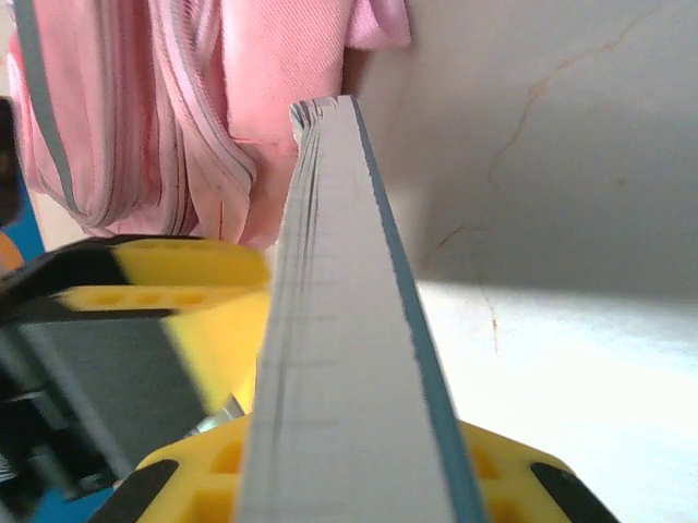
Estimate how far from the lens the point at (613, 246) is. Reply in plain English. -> It's about 11.1 centimetres away.
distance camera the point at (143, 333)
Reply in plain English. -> Approximately 11.8 centimetres.
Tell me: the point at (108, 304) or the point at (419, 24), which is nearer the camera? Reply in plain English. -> The point at (108, 304), by the look of it.
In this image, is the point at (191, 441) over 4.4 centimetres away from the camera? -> Yep
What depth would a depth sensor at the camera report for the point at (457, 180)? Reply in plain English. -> Depth: 14.7 centimetres.
